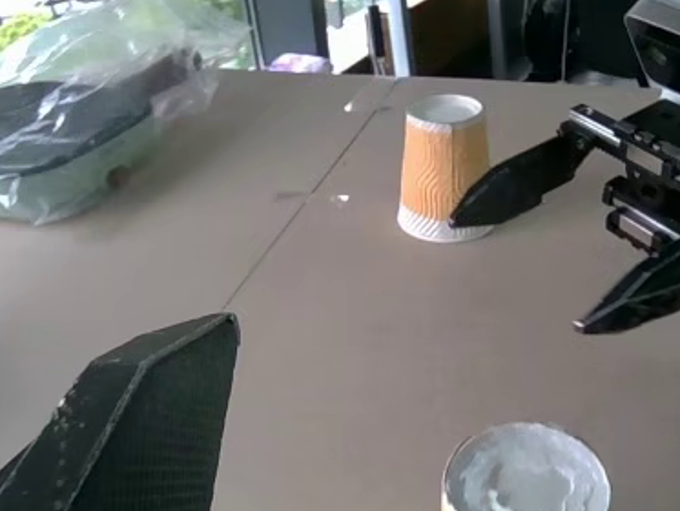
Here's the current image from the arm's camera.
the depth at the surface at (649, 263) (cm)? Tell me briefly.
From where the picture was taken, the surface at (649, 263) is about 27.0 cm away.

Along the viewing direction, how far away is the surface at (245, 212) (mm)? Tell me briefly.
Measured from the camera, the surface at (245, 212) is 563 mm away.

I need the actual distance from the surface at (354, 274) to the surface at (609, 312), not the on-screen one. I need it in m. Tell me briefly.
The distance separating the surface at (354, 274) and the surface at (609, 312) is roughly 0.229 m.

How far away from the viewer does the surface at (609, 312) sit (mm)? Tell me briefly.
Looking through the camera, the surface at (609, 312) is about 269 mm away.

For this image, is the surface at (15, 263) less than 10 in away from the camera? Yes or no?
No

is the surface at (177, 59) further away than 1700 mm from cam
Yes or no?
No

